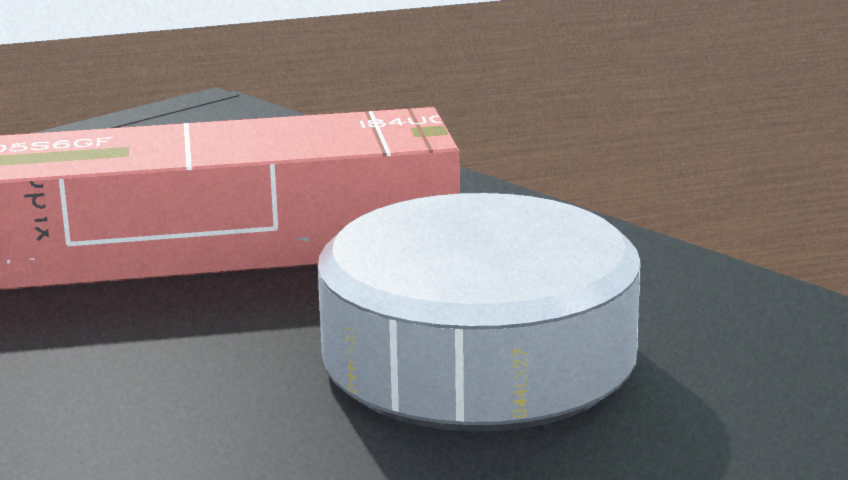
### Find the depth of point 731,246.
Looking through the camera, point 731,246 is about 3.47 metres away.

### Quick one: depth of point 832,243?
The depth at point 832,243 is 3.48 metres.

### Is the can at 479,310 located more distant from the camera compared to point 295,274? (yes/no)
no

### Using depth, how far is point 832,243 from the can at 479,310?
The Euclidean distance from point 832,243 to the can at 479,310 measures 3.23 metres.

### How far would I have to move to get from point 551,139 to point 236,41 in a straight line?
distance from point 551,139 to point 236,41 is roughly 1.47 metres

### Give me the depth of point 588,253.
Point 588,253 lies at roughly 0.40 metres from the camera.

